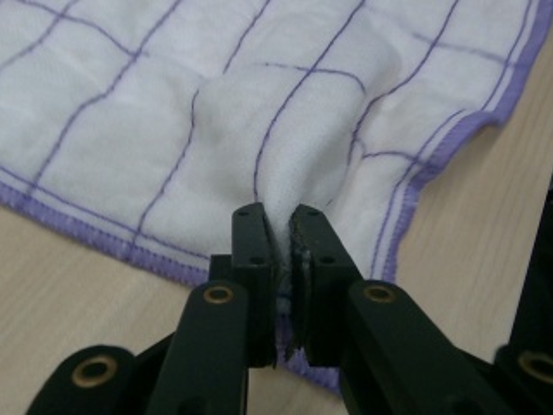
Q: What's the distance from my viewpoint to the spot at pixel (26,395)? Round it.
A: 10cm
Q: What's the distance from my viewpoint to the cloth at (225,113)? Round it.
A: 14cm
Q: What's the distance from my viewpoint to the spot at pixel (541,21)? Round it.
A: 20cm
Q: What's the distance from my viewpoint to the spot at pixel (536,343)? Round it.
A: 26cm
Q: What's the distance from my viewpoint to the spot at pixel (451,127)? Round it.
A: 15cm
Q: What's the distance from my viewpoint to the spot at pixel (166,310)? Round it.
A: 12cm
